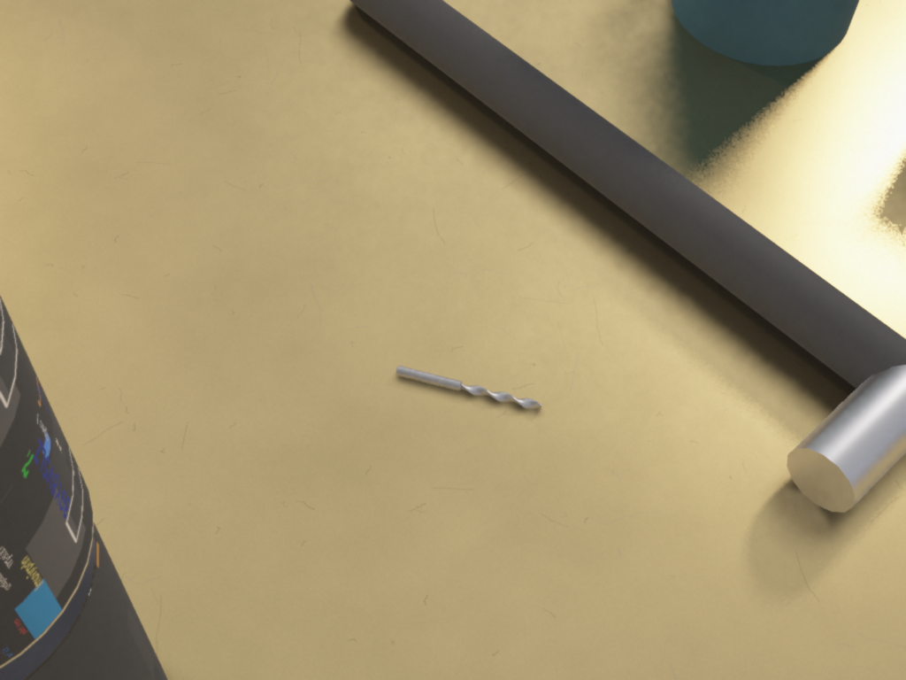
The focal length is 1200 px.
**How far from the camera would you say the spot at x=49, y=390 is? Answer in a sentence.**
That's 42.9cm.

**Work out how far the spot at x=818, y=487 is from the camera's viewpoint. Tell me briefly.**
40.6cm, roughly.

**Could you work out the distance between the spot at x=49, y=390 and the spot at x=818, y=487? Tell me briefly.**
approx 27.1cm

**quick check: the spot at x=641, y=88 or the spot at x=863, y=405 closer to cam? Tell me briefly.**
The spot at x=863, y=405, I think.

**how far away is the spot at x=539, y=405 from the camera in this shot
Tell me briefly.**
42.9cm from the camera.

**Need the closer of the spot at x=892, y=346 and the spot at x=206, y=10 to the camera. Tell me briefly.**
The spot at x=892, y=346, I think.

